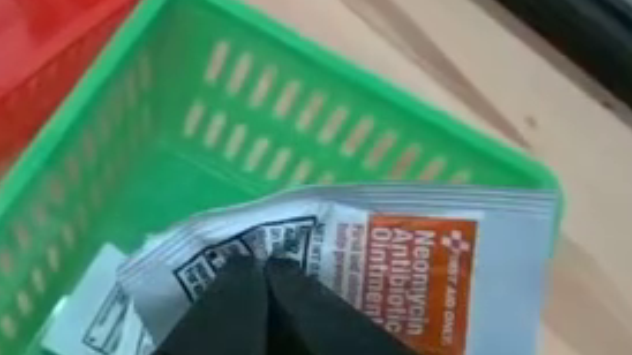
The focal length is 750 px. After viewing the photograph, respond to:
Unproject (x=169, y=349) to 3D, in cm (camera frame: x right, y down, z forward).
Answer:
(-1.5, 1.7, 7.6)

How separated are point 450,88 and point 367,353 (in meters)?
0.20

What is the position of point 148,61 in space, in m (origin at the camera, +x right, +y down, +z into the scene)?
(-0.043, -0.030, 0.190)

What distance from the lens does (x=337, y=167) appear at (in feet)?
0.69

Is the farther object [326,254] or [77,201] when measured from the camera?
[77,201]

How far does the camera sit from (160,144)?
0.22 meters

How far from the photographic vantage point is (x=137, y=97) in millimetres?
193

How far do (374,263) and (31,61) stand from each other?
3.88 inches

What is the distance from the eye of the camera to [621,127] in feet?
0.94

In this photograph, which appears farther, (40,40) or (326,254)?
(40,40)

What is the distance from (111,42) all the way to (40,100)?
2.9 cm

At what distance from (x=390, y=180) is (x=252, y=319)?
12.6cm

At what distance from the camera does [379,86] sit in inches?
7.52

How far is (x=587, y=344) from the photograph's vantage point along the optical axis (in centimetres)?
24.6

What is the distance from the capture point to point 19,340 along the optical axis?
0.598 ft

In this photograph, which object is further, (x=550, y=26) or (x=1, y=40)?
(x=550, y=26)

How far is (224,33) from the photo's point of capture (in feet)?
0.63

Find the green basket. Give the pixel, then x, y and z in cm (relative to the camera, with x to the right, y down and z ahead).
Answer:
(146,169), at (-5.0, -0.2, 21.8)

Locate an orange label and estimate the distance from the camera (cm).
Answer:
(386, 261), 11.3 cm
